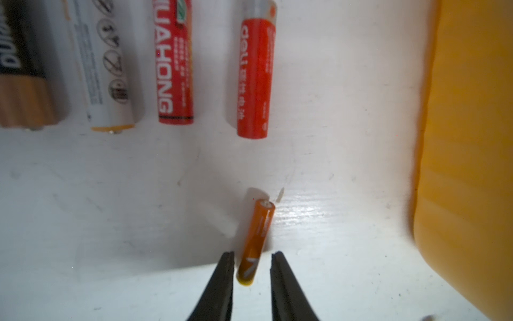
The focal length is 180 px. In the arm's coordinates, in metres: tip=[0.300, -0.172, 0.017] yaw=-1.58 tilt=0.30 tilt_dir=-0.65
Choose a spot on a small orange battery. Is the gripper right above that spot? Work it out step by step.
Small orange battery: pixel (257, 230)
Spot straight below the gripper: (254, 259)
Error right in the picture ~ 0.002 m
Error up in the picture ~ 0.017 m
Picture right, in the arm's axes = (cos(yaw), sin(yaw)) = (cos(-1.58), sin(-1.58)) = (-0.009, -1.000)
Picture up, in the arm's axes = (-sin(yaw), cos(yaw)) = (1.000, -0.009)
Move = error right * picture right + error up * picture up = 0.002 * (-0.009, -1.000) + 0.017 * (1.000, -0.009) = (0.017, -0.002) m
New position = tip + move = (0.300, -0.172) + (0.017, -0.002) = (0.317, -0.174) m
Distance to move = sqrt(0.017**2 + (-0.002)**2) = 0.017 m
Lined up (within 0.02 m)? 0.017 < 0.02, so yes
